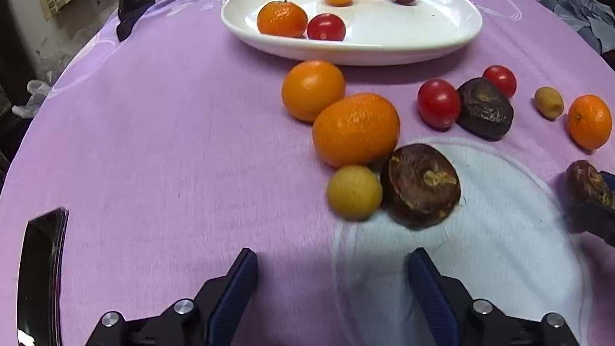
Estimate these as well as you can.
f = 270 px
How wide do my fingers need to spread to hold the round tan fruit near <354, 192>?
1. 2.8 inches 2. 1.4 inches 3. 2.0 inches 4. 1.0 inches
4
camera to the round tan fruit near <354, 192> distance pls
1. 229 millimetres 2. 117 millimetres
2
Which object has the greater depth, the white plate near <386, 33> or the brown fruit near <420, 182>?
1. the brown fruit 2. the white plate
2
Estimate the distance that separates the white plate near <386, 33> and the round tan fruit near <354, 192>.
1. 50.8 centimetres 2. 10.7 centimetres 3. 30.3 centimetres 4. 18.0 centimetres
4
